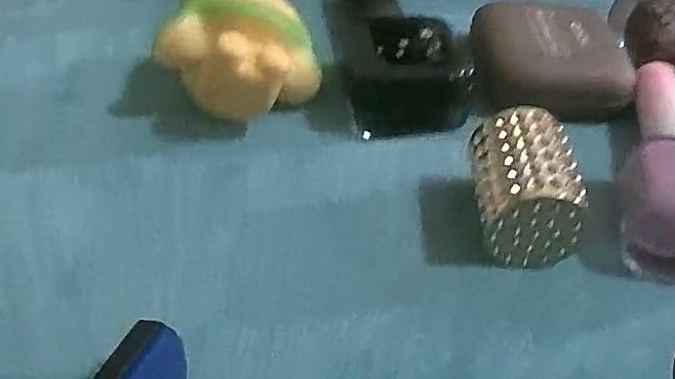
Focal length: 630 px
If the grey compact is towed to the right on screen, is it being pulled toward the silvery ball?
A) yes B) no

A

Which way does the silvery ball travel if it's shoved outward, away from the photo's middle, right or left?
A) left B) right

B

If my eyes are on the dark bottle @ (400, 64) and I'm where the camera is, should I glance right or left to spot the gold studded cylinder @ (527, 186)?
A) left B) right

B

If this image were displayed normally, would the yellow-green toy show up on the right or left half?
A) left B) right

A

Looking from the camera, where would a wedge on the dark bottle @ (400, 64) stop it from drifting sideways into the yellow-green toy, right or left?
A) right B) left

B

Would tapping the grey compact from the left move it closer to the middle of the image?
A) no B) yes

A

